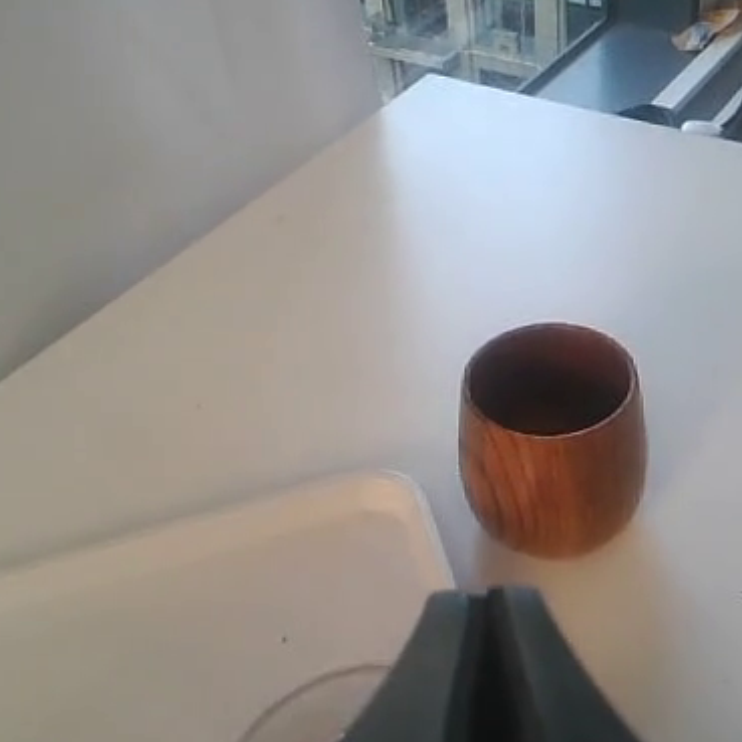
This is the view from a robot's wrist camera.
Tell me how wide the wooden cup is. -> 7.0 cm
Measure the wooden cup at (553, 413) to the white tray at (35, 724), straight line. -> 23.1 cm
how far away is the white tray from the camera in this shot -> 37.1 cm
